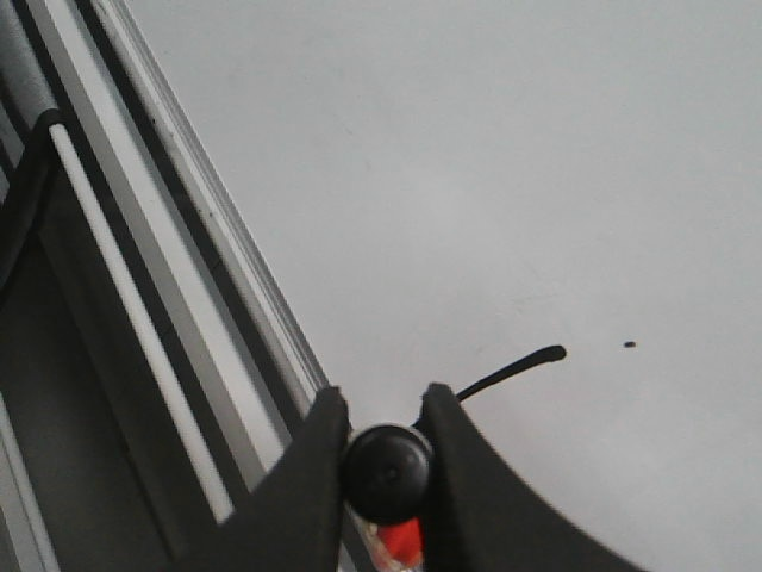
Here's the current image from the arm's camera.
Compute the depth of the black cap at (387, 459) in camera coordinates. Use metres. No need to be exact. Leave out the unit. 0.09
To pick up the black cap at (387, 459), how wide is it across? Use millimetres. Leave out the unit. 13
